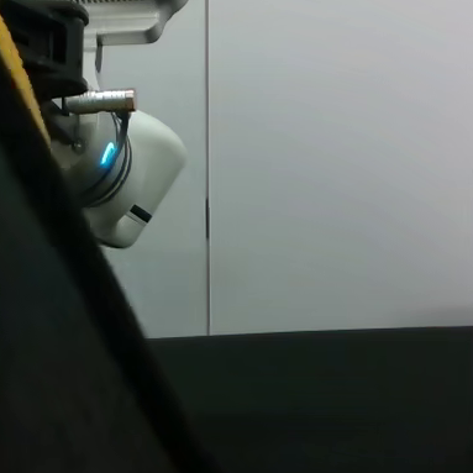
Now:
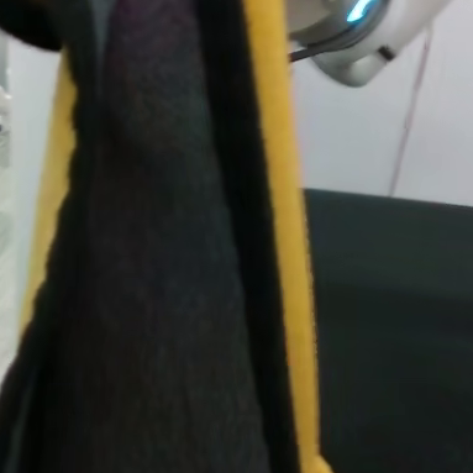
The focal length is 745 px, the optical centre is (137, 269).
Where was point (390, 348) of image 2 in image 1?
[235, 466]
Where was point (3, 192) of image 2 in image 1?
out of view
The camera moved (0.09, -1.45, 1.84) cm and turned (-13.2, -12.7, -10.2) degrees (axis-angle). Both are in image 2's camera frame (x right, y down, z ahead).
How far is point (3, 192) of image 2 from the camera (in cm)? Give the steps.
Same point in image 1: out of view, so can't triangulate
Depth by eye ≈ 297.0 cm
